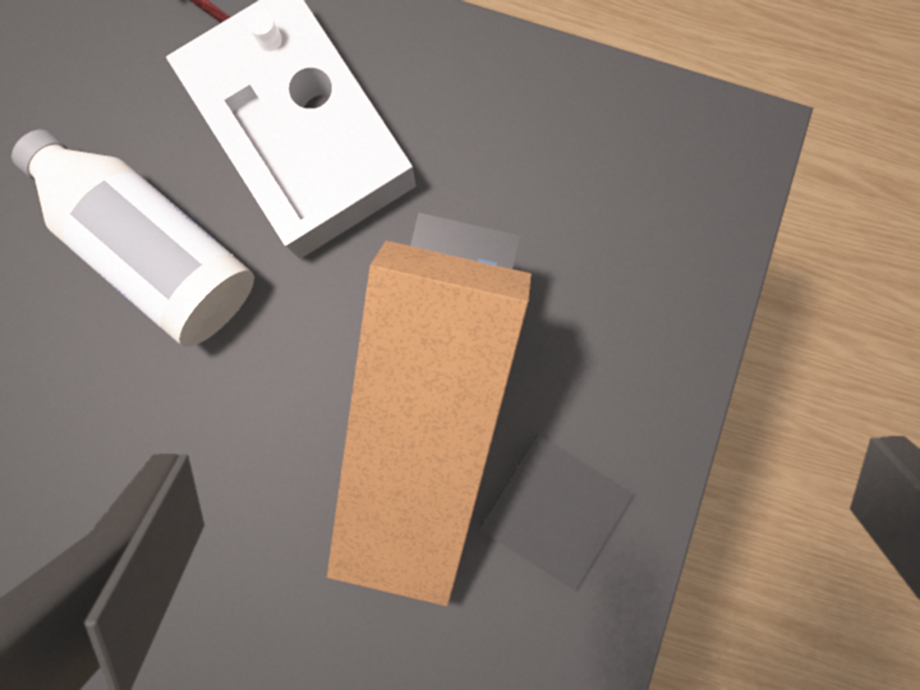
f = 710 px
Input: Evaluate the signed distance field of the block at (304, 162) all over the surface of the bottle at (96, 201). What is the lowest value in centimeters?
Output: 2.8
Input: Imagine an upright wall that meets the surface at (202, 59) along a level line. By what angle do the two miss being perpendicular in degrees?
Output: 0
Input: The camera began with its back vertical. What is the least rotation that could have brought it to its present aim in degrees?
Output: 85
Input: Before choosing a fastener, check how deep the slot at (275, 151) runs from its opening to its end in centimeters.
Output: 1.8
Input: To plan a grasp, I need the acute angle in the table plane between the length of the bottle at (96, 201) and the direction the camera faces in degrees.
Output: 50
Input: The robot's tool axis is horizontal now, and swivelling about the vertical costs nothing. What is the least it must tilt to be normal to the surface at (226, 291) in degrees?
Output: 0
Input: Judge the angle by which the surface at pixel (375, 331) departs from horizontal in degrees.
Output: 34
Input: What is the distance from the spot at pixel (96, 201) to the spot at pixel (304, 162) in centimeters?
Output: 12.4
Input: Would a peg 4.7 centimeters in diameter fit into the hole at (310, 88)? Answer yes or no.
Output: No
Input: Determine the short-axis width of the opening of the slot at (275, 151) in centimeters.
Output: 2.0
